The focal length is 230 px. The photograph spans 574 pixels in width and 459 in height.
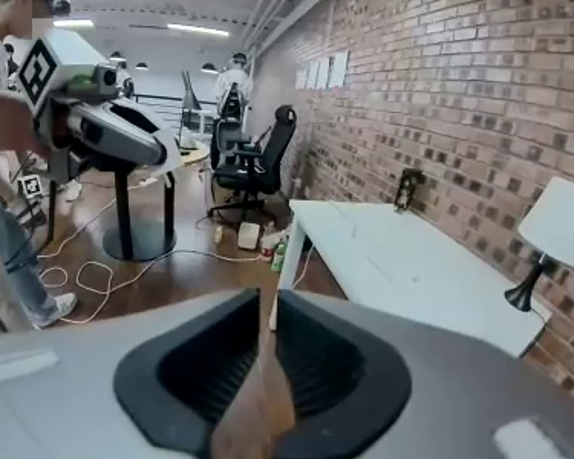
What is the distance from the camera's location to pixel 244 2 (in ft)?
8.621

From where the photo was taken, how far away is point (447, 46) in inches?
27.59

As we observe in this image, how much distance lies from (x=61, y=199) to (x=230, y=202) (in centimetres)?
172.8

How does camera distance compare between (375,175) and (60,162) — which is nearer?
(60,162)

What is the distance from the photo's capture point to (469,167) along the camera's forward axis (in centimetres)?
74.9

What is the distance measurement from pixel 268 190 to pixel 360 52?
132.8 centimetres

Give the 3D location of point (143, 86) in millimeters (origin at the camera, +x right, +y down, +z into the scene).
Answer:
(-3100, -2945, 3754)

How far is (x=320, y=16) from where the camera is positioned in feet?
5.735

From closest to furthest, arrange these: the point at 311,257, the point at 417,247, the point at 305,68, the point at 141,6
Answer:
1. the point at 417,247
2. the point at 311,257
3. the point at 305,68
4. the point at 141,6

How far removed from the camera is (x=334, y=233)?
735 mm

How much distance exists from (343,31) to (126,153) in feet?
6.760

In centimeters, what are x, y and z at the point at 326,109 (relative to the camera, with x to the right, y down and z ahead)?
(35.8, -101.4, 178.8)

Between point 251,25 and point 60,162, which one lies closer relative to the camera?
point 60,162

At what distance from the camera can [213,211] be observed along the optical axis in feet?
7.086

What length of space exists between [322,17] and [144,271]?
2.771 m

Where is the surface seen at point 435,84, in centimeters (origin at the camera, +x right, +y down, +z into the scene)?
(69.1, -61.3, 81.6)

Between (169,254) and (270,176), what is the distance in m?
1.051

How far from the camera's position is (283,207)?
2680 millimetres

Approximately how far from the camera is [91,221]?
158.4cm

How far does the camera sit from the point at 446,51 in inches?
28.12

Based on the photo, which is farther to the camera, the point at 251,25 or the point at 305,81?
the point at 251,25

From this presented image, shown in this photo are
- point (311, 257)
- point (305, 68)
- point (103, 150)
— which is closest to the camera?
point (103, 150)

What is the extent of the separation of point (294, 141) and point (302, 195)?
705mm
